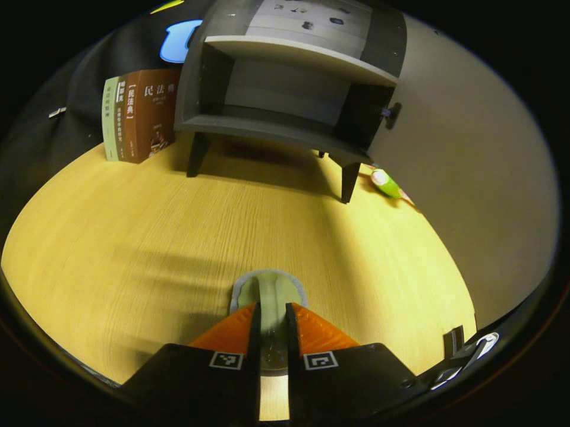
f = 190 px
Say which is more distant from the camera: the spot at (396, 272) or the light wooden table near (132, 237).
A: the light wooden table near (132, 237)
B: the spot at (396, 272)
B
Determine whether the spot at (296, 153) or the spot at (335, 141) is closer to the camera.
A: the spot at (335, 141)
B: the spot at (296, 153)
A
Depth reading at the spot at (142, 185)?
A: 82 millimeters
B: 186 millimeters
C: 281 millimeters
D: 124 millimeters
C
